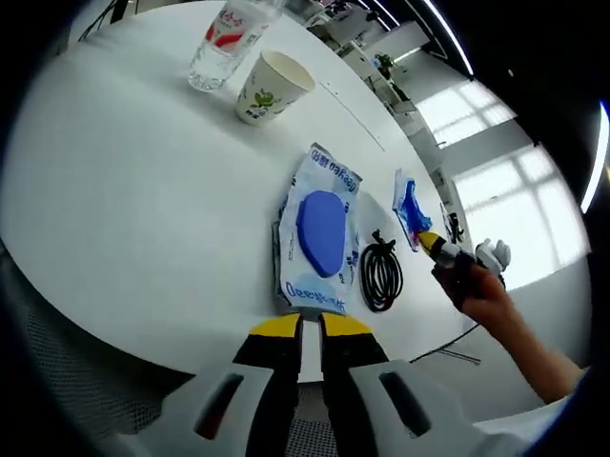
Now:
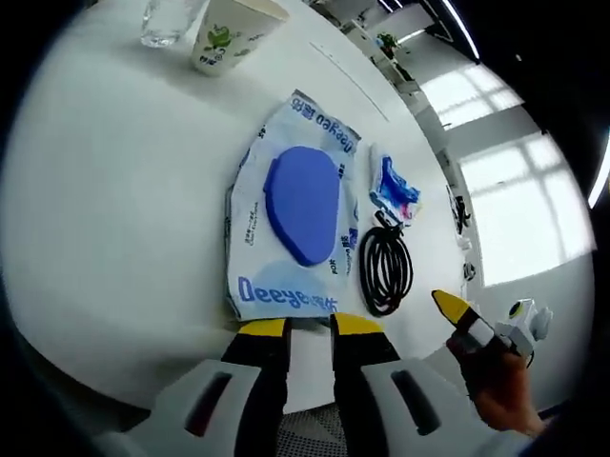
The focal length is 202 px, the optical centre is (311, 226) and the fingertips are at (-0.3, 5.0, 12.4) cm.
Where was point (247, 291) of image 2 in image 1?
[291, 290]
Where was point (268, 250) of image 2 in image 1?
[301, 265]
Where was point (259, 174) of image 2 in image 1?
[293, 213]
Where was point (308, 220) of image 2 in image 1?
[325, 245]
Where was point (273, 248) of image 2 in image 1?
[304, 264]
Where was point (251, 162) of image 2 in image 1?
[289, 205]
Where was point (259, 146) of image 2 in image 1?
[293, 192]
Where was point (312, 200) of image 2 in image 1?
[327, 231]
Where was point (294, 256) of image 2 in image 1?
[317, 270]
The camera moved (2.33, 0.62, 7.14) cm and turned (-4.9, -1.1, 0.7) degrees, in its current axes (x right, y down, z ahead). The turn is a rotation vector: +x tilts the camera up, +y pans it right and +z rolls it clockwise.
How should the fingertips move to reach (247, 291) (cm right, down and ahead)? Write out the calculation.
Same point in image 1: (291, 290)
Lens distortion: small
Without the rotation = (291, 290) rotated by (4.9, 1.1, -0.7) degrees = (296, 272)
Disparity in x = 296 - 247 = 49 px
Pixels from centre = 296 - 311 = -15 px
Depth = (focal length * move right - pixels from centre * move ahead) / disparity = (202 * 2.33 - (-15) * 7.14) / 49 = (470.66 - (-107.1)) / 49 = 577.76 / 49 = 11.8 cm
Right of the camera ~ -4.0 cm
Down from the camera ~ 4.1 cm
From the fingertips = (right, down, depth) - fingertips = (-4.0, 4.1, 11.8) - (-0.3, 5.0, 12.4) = (-3.7, -0.9, -0.6) cm
Would the fingertips close on that exact spot? maybe
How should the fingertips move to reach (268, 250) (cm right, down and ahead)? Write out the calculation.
Same point in image 1: (301, 265)
Lens distortion: small
Without the rotation = (301, 265) rotated by (4.9, 1.1, -0.7) degrees = (305, 247)
Disparity in x = 305 - 268 = 37 px
Pixels from centre = 305 - 311 = -6 px
Depth = (focal length * move right - pixels from centre * move ahead) / disparity = (202 * 2.33 - (-6) * 7.14) / 37 = (470.66 - (-42.84)) / 37 = 513.5 / 37 = 13.9 cm
Right of the camera = (x - centre x) * depth / focal length = (268 - 311) * 13.9 / 202 = -3.0 cm
Down from the camera = (y - centre y) * depth / focal length = (250 - 226) * 13.9 / 202 = 1.7 cm
From the fingertips = (right, down, depth) - fingertips = (-3.0, 1.7, 13.9) - (-0.3, 5.0, 12.4) = (-2.7, -3.3, 1.5) cm
Would the fingertips close on that exact spot? no
